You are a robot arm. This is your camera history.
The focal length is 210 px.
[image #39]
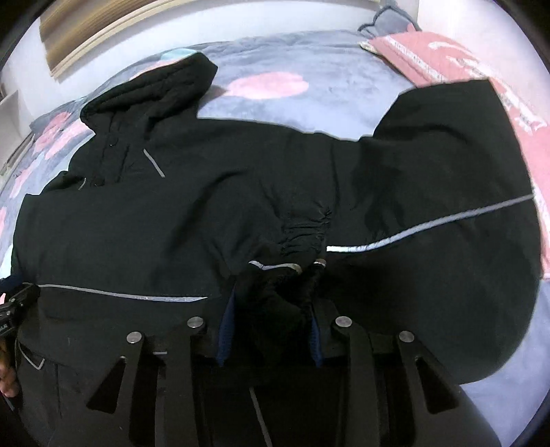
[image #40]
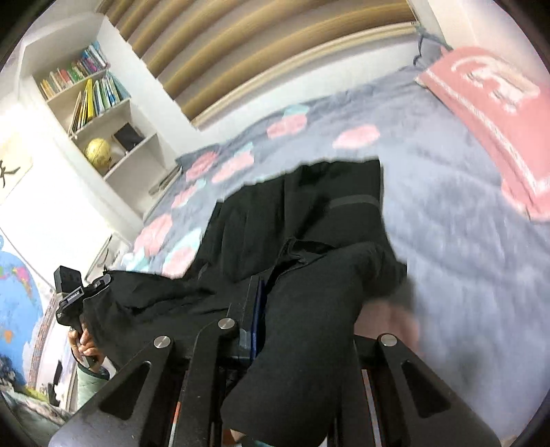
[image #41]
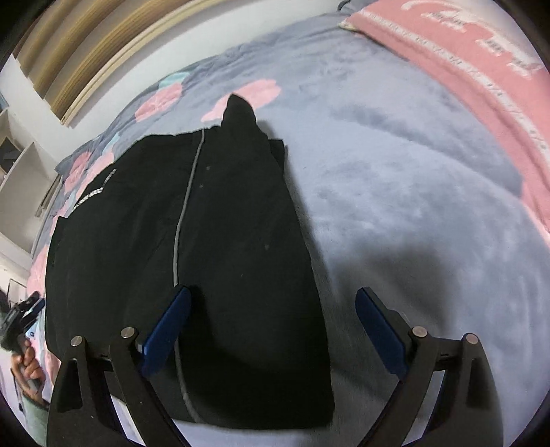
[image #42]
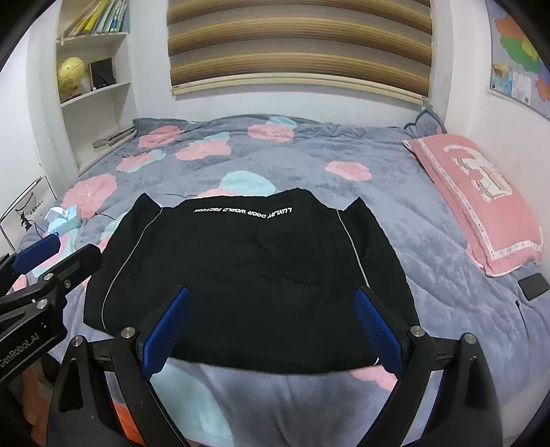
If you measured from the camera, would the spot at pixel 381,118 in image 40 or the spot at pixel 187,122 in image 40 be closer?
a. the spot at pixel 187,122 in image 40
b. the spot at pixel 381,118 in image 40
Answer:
b
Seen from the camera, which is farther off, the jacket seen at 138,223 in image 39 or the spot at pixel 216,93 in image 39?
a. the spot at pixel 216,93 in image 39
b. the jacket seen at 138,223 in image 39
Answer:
a
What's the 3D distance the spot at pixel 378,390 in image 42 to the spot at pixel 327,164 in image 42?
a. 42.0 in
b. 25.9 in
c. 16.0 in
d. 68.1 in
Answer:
b
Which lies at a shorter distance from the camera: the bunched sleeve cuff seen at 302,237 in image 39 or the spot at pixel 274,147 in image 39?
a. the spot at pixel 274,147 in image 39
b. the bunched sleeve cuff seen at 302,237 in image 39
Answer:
b
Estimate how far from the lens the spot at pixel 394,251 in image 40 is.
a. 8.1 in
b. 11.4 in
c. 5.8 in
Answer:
b
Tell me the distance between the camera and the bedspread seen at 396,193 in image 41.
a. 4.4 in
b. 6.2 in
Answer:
b
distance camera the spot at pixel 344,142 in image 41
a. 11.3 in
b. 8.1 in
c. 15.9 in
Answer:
b
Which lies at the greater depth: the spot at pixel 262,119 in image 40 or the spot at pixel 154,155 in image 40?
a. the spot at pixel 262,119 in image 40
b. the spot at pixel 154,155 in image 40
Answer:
b
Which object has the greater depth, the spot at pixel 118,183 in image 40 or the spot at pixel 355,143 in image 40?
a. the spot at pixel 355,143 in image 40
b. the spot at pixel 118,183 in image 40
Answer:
b
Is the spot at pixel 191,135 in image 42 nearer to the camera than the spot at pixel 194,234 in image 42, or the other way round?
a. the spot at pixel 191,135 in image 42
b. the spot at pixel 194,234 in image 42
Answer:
b
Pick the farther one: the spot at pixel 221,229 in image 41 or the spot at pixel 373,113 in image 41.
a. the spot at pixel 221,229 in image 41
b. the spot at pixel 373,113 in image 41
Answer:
b
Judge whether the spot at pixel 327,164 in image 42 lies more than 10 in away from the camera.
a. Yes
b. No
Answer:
a
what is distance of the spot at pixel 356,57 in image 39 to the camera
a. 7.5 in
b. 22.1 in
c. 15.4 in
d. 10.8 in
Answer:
c
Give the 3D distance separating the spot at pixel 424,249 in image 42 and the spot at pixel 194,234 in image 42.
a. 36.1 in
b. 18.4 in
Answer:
b
